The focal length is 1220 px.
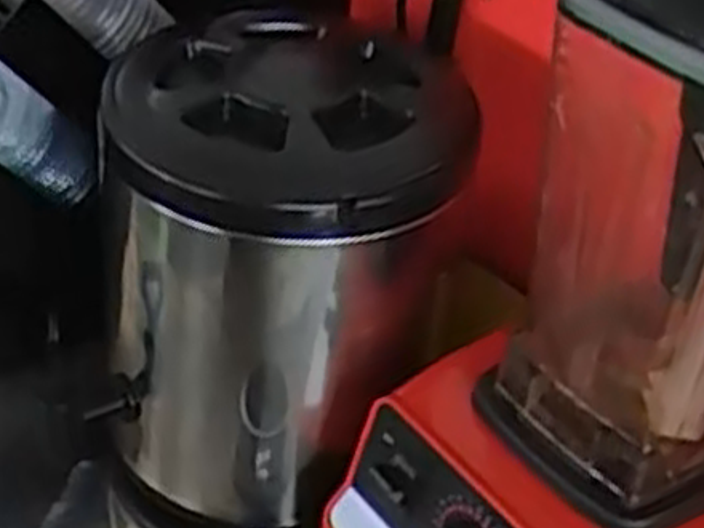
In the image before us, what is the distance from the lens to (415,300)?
0.739 metres

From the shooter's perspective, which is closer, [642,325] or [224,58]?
[642,325]

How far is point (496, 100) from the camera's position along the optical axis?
87.9 cm

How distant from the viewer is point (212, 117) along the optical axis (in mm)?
667

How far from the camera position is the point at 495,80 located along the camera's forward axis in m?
0.869

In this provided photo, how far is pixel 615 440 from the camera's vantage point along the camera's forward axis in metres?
0.604

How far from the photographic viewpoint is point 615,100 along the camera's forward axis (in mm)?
553

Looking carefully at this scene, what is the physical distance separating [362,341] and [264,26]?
0.674 ft

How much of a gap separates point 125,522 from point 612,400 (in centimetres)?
40.3

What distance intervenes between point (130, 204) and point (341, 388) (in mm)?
170

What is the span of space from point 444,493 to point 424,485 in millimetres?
14

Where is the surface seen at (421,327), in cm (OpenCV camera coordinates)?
(4.3, 3.9, 77.1)

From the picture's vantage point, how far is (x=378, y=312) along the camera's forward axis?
72.4cm

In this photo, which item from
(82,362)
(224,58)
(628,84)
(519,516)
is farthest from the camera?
(82,362)

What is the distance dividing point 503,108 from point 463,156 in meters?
0.209

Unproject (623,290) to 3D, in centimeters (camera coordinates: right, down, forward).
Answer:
(13.4, 1.3, 62.0)

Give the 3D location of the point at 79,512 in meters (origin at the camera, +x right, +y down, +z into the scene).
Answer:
(-0.240, 0.220, 1.067)

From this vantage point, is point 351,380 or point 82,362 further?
point 82,362

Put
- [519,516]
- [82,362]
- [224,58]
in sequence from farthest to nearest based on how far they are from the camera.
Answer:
[82,362]
[224,58]
[519,516]

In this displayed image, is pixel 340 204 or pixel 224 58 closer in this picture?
pixel 340 204

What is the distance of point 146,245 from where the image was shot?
742 mm

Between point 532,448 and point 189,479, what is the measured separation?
0.822 feet

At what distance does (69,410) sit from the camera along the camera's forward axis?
0.736 metres
